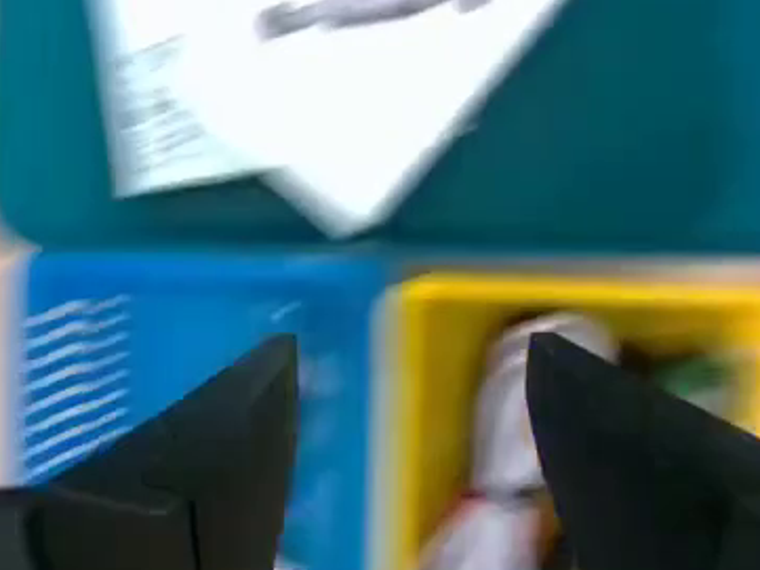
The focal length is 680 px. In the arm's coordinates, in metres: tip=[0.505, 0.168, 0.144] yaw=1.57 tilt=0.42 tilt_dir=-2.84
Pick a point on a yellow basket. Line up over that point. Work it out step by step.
Yellow basket: at (457, 306)
Where the gripper would land: (434, 328)
Error right in the picture ≈ 0.007 m
Error up in the picture ≈ 0.006 m
Picture right, in the arm's axes = (cos(yaw), sin(yaw)) = (cos(1.57), sin(1.57)) = (0.001, 1.000)
Picture up, in the arm's axes = (-sin(yaw), cos(yaw)) = (-1.000, 0.001)
Move = error right × picture right + error up × picture up = 0.007 × (0.001, 1.000) + 0.006 × (-1.000, 0.001) = (-0.006, 0.007) m
Goal = tip + move = (0.505, 0.168) + (-0.006, 0.007) = (0.499, 0.175) m
Length of the move = √((-0.006)² + 0.007²) = 0.009 m
Lined up before moving (within 0.02 m)? 0.009 < 0.02, so yes
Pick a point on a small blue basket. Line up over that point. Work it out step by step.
Small blue basket: at (137, 320)
Where the gripper would land: (434, 328)
Error right in the picture ≈ -0.112 m
Error up in the picture ≈ -0.001 m
Picture right, in the arm's axes = (cos(yaw), sin(yaw)) = (cos(1.57), sin(1.57)) = (0.001, 1.000)
Picture up, in the arm's axes = (-sin(yaw), cos(yaw)) = (-1.000, 0.001)
Move = error right × picture right + error up × picture up = -0.112 × (0.001, 1.000) + (-0.001) × (-1.000, 0.001) = (0.001, -0.112) m
Goal = tip + move = (0.505, 0.168) + (0.001, -0.112) = (0.506, 0.056) m
Length of the move = √(0.001² + (-0.112)²) = 0.112 m
Lined up before moving (within 0.02 m)? 0.112 ≥ 0.02, so no
